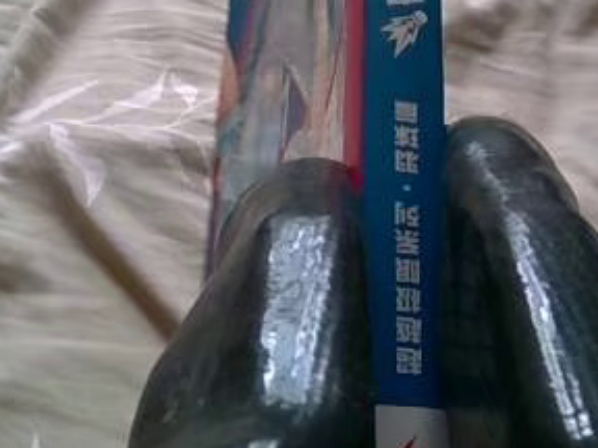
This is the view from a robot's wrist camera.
1. For my depth test, please say which of the surface at (401, 69) and the surface at (71, 187) is the farther object.
The surface at (71, 187), by depth.
2. the depth at the surface at (345, 305) in centimeters? Round it.
About 7 cm from the camera.
3. How far from the camera would you say the surface at (391, 19) is in centimeters? Round it.
Around 9 cm.
4. Looking at this photo, what's the depth of the surface at (36, 133) in centimeters? Round it.
Approximately 40 cm.
